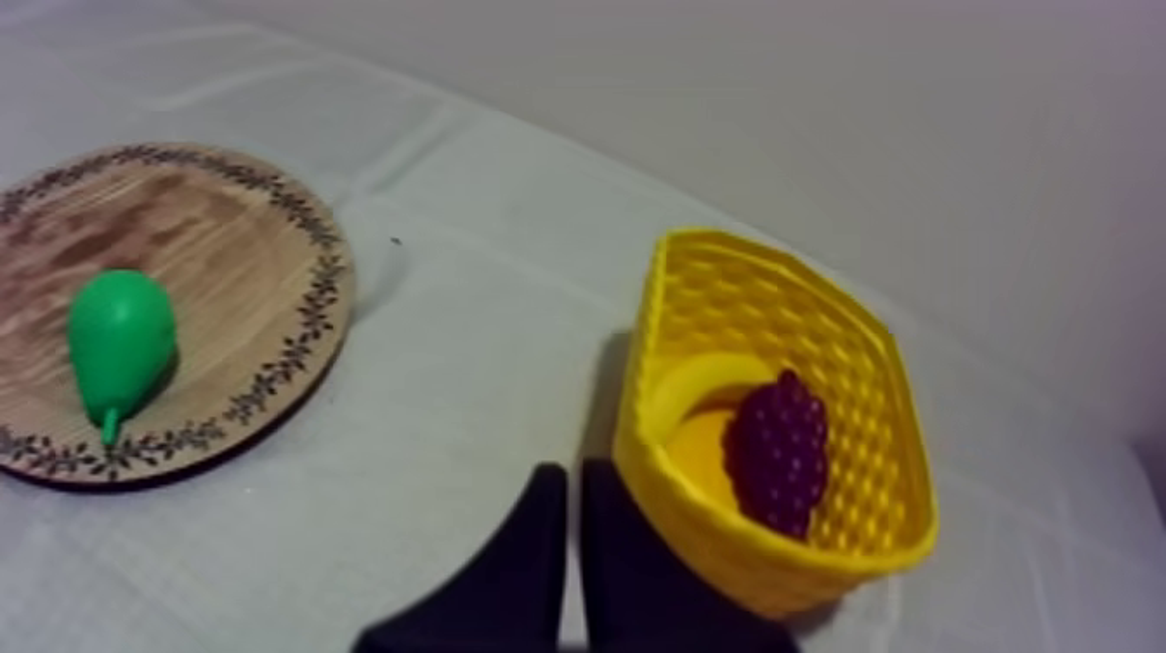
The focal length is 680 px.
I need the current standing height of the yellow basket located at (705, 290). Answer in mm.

about 108 mm

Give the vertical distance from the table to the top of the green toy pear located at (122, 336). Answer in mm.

about 59 mm

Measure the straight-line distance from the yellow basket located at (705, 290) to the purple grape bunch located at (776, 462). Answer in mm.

about 121 mm

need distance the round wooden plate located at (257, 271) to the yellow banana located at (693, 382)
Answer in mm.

about 288 mm

